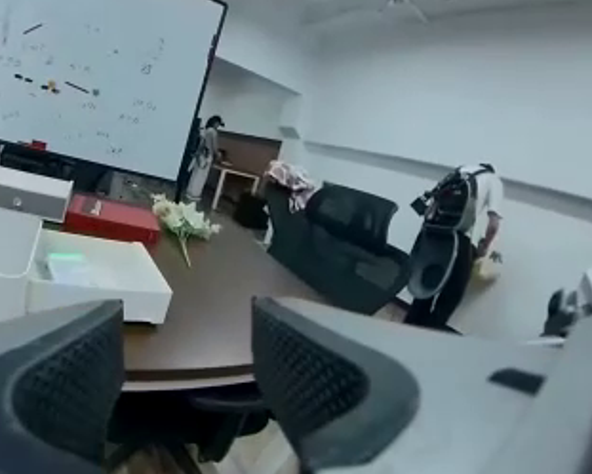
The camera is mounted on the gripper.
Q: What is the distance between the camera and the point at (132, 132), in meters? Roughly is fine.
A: 0.99 m
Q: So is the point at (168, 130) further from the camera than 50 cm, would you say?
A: yes
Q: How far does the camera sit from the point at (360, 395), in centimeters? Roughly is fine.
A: 6 cm
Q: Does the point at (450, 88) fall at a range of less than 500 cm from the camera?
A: yes
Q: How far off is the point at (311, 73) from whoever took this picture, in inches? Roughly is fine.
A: 150 in
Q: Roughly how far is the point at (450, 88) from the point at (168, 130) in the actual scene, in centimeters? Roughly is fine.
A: 288 cm
